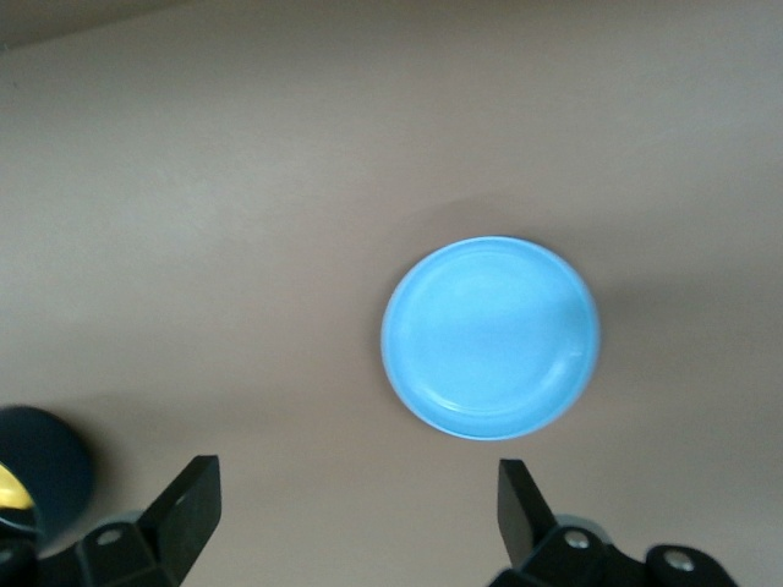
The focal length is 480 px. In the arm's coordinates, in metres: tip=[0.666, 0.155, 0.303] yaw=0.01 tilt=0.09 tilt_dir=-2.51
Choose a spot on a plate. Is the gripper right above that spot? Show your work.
Plate: pixel (489, 338)
Where the gripper would land: (402, 306)
Gap right in the picture ≈ 0.084 m
Gap up in the picture ≈ -0.033 m
Picture right, in the arm's axes = (cos(yaw), sin(yaw)) = (cos(0.01), sin(0.01)) = (1.000, 0.010)
Picture up, in the arm's axes = (-sin(yaw), cos(yaw)) = (-0.010, 1.000)
Move = gap right × picture right + gap up × picture up = 0.084 × (1.000, 0.010) + (-0.033) × (-0.010, 1.000) = (0.084, -0.032) m
New position = tip + move = (0.666, 0.155) + (0.084, -0.032) = (0.750, 0.123) m
Length of the move = √(0.084² + (-0.032)²) = 0.090 m
Lined up (within 0.02 m)? 0.090 ≥ 0.02, so no
